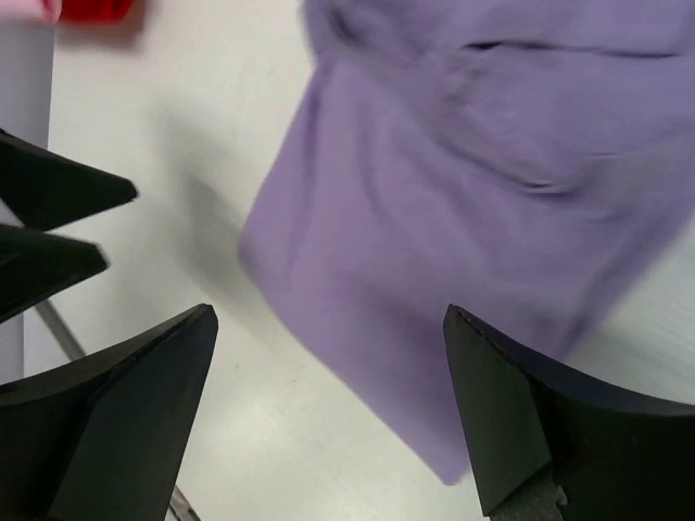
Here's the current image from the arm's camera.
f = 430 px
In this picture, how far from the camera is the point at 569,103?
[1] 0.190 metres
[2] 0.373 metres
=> 1
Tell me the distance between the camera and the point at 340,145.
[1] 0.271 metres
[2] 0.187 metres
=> 1
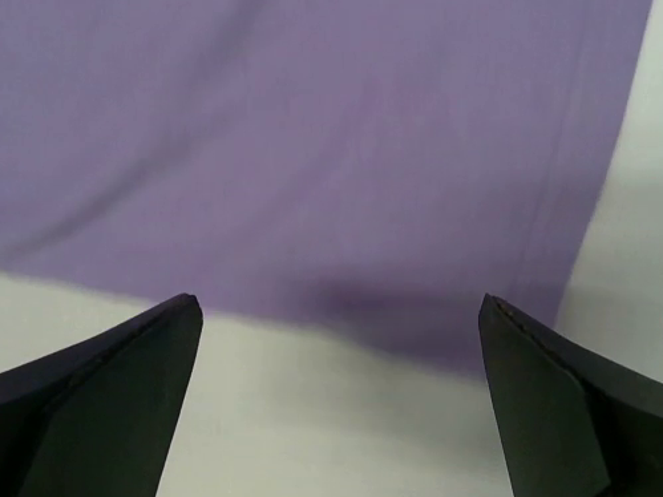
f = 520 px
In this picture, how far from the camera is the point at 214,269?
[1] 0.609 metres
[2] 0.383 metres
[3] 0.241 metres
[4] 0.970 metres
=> 3
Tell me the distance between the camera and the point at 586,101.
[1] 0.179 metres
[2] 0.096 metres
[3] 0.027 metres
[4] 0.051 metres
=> 1
